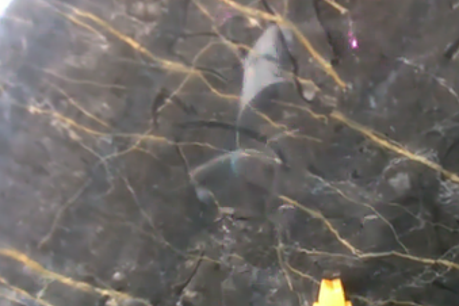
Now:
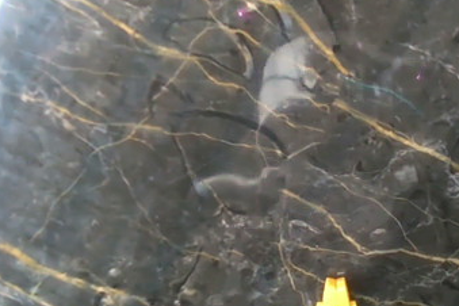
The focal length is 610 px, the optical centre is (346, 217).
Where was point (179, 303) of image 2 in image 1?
[181, 305]
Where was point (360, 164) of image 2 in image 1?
[356, 172]
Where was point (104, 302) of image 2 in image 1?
[109, 305]
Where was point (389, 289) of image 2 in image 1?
[382, 289]
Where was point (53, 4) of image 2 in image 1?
[61, 19]
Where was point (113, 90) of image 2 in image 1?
[118, 102]
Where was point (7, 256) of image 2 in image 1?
[14, 262]
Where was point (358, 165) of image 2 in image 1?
[353, 173]
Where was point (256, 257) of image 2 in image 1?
[255, 261]
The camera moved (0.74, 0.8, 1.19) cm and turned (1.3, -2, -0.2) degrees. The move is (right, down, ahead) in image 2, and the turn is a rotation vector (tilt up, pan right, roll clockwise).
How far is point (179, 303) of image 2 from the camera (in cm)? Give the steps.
Same point in image 1: (181, 305)
Lens distortion: small
Corrected for the turn = (181, 305) rotated by (-1.3, 2, 0.2) degrees = (203, 318)
Parallax in x = 203 - 179 = 24 px
Pixels from centre = 203 - 346 = -143 px
Depth = (focal length * move right - pixels from centre * move ahead) / parallax = (610 * 0.74 - (-143) * 1.19) / 24 = (451.4 - (-170.17)) / 24 = 621.57 / 24 = 25.9 cm
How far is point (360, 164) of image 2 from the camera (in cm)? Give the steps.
Same point in image 1: (356, 172)
Lens distortion: small
Corrected for the turn = (356, 172) rotated by (-1.3, 2, 0.2) degrees = (377, 186)
Parallax in y = 186 - 164 = 22 px
Pixels from centre = 186 - 217 = -31 px
Depth = (focal length * move down - pixels from centre * move ahead) / parallax = (610 * 0.8 - (-31) * 1.19) / 22 = (488 - (-36.89)) / 22 = 524.89 / 22 = 23.9 cm
